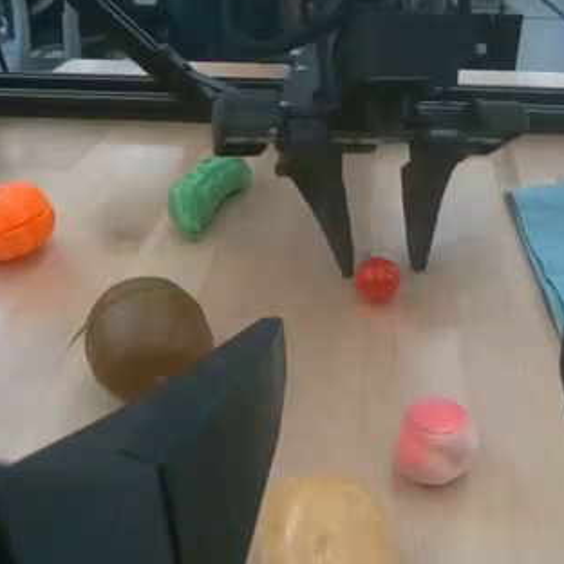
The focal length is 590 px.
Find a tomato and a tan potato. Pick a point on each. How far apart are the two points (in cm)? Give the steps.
Tomato: pixel (376, 275), depth ≈ 31.5 cm
Tan potato: pixel (324, 526), depth ≈ 17.9 cm
Gap across the image ≈ 7.6 cm
Depth gap = 31.5 - 17.9 = 13.6 cm
Distance = √(gap across the image² + depth gap²) = √(7.6² + 13.6²) = 15.6 cm
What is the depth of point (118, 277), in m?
0.34
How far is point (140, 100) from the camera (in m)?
0.53
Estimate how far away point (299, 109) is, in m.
0.31
